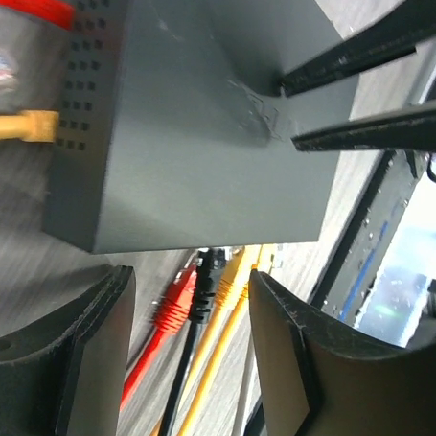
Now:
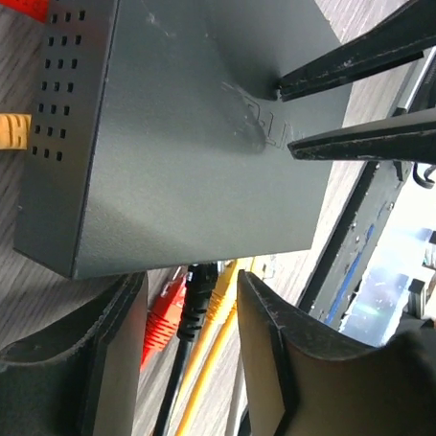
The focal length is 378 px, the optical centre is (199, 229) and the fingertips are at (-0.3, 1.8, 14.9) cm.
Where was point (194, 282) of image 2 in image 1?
[203, 267]
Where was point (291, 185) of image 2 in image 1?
[296, 177]
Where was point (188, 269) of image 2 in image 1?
[198, 256]
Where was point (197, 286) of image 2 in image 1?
[206, 271]
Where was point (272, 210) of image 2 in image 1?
[277, 200]
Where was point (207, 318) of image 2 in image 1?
[216, 304]
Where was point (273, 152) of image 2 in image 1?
[278, 146]
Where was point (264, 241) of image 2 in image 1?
[271, 231]
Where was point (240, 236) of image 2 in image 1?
[246, 224]
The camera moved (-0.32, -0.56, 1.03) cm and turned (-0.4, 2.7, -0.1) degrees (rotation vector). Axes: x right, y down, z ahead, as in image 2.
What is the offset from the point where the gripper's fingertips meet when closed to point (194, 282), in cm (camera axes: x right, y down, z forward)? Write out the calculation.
Same point in image 1: (203, 267)
Lens distortion: small
Without the rotation = (203, 267) rotated by (0.4, -2.7, 0.1) degrees = (185, 264)
Disparity in y = 264 - 282 = -18 px
Pixels from centre = 264 - 229 = 35 px
Depth = (focal length * move down - pixels from centre * move ahead) / disparity = (378 * (-0.56) - 35 * 1.03) / (-18) = (-211.68 - 36.05) / (-18) = -247.73 / (-18) = 13.8 cm
Right of the camera = (x - centre x) * depth / focal length = (194 - 199) * 13.8 / 378 = -0.2 cm
Down from the camera = (y - centre y) * depth / focal length = (282 - 229) * 13.8 / 378 = 1.9 cm
From the fingertips = (right, down, depth) - fingertips = (-0.2, 1.9, 13.8) - (-0.3, 1.8, 14.9) = (0.1, 0.1, -1.1) cm
If I closed now, would that point be between the fingertips? yes
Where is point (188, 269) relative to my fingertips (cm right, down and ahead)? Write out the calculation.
Same point in image 1: (198, 256)
Lens distortion: small
Without the rotation = (198, 256) rotated by (0.4, -2.7, 0.1) degrees = (180, 253)
Disparity in y = 253 - 269 = -16 px
Pixels from centre = 253 - 229 = 24 px
Depth = (focal length * move down - pixels from centre * move ahead) / disparity = (378 * (-0.56) - 24 * 1.03) / (-16) = (-211.68 - 24.72) / (-16) = -236.4 / (-16) = 14.8 cm
Right of the camera = (x - centre x) * depth / focal length = (188 - 199) * 14.8 / 378 = -0.4 cm
Down from the camera = (y - centre y) * depth / focal length = (269 - 229) * 14.8 / 378 = 1.6 cm
From the fingertips = (right, down, depth) - fingertips = (-0.4, 1.6, 14.8) - (-0.3, 1.8, 14.9) = (-0.1, -0.2, -0.1) cm
If I closed now, would that point be between the fingertips? yes
